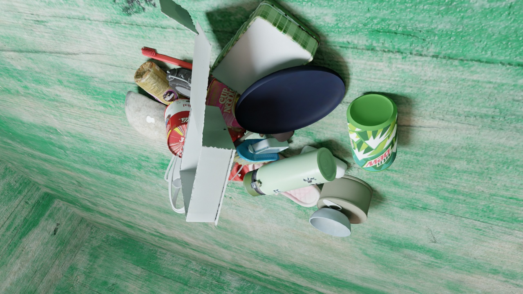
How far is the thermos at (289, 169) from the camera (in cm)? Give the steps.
Opposite edges: (244, 187), (335, 162)
Actual size across the view ≈ 21.8 cm
Apparent size = √((335 − 244)² + (187 − 162)²) = 94 px
Focal length ≈ 370 px
Depth = focal length × actual size / apparent size = 370 × 21.8 / 94 = 85.8 cm
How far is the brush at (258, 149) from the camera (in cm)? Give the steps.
Opposite edges: (236, 151), (288, 147)
Actual size across the view ≈ 11.9 cm
Apparent size = √((288 − 236)² + (151 − 147)²) = 52 px
Depth = focal length × actual size / apparent size = 370 × 11.9 / 52 = 84.7 cm
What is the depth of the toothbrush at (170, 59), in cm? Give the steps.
Opposite edges: (141, 49), (192, 66)
Actual size across the view ≈ 11.1 cm
Apparent size = √((192 − 141)² + (66 − 49)²) = 54 px
Depth = focal length × actual size / apparent size = 370 × 11.1 / 54 = 76.1 cm
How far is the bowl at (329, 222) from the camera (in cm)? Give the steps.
Opposite edges: (309, 218), (350, 232)
Actual size across the view ≈ 11.0 cm
Apparent size = √((350 − 309)² + (232 − 218)²) = 43 px
Depth = focal length × actual size / apparent size = 370 × 11.0 / 43 = 94.7 cm
